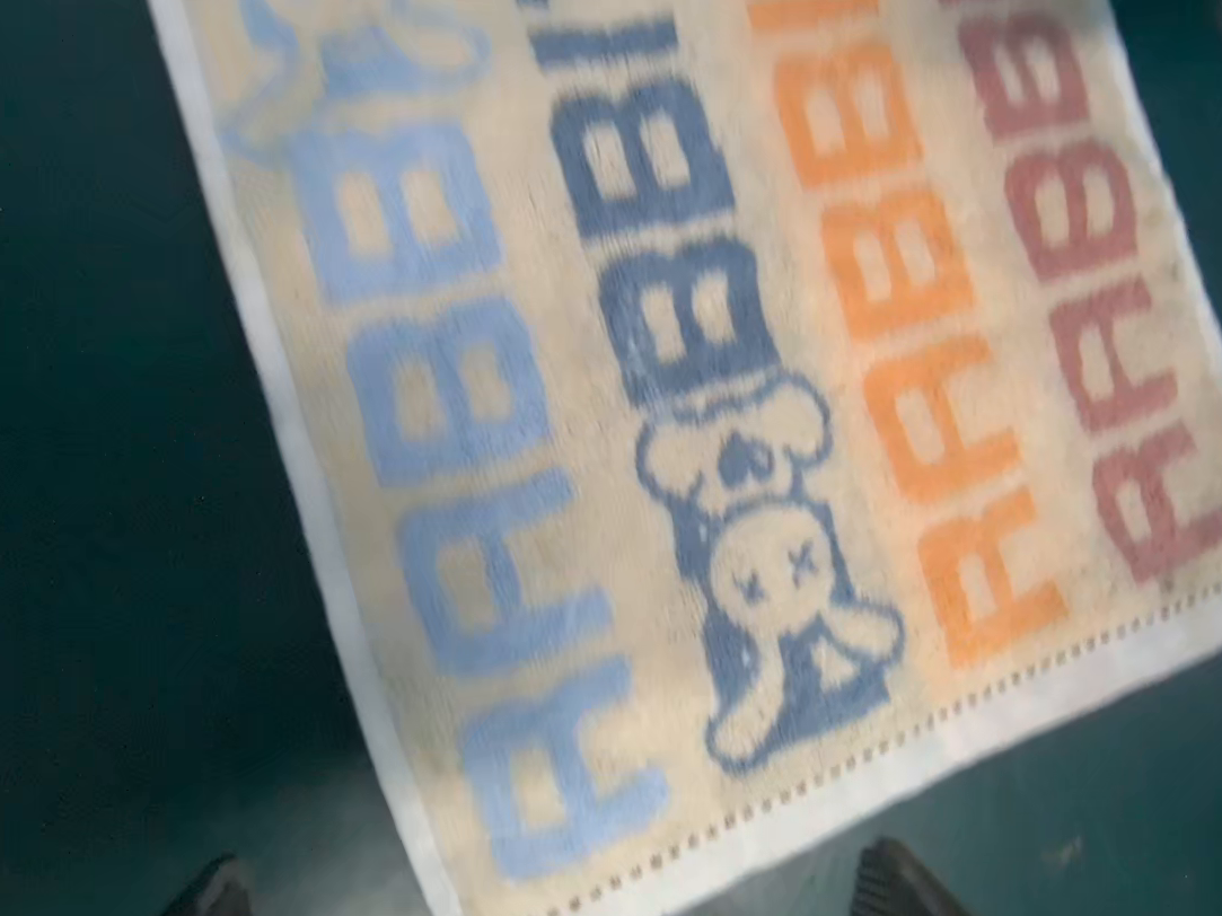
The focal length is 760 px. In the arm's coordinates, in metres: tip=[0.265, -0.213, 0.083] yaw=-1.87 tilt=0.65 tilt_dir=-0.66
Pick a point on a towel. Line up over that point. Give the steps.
Towel: pixel (785, 470)
Where the gripper would land: (458, 714)
Gap right in the picture ≈ 0.080 m
Gap up in the picture ≈ 0.050 m
Picture right, in the arm's axes = (cos(yaw), sin(yaw)) = (cos(-1.87), sin(-1.87)) = (-0.295, -0.956)
Picture up, in the arm's axes = (-sin(yaw), cos(yaw)) = (0.956, -0.295)
Move = gap right × picture right + gap up × picture up = 0.080 × (-0.295, -0.956) + 0.050 × (0.956, -0.295) = (0.024, -0.091) m
Goal = tip + move = (0.265, -0.213) + (0.024, -0.091) = (0.289, -0.304) m
Distance to move = √(0.024² + (-0.091)²) = 0.094 m
Lined up before moving (within 0.02 m)? 0.094 ≥ 0.02, so no
